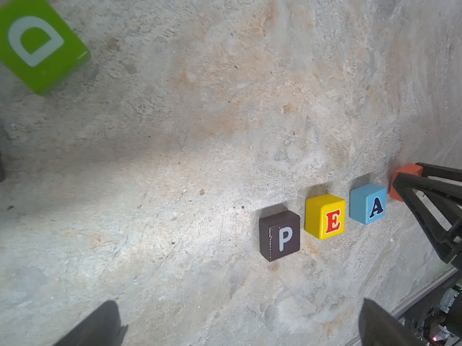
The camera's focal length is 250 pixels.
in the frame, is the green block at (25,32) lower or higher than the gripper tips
higher
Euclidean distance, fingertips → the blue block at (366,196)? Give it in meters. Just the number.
0.176
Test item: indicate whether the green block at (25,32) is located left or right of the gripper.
left
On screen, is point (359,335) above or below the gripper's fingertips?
below
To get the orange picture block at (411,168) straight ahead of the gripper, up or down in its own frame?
down
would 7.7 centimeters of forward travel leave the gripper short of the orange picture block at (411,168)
yes
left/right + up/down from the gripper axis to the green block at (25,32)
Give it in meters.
left 0.089, up 0.088
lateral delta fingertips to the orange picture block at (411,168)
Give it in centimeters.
right 18.1
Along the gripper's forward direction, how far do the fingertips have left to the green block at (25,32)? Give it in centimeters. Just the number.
5.2
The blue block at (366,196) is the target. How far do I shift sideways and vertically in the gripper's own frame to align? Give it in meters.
right 0.114, down 0.037
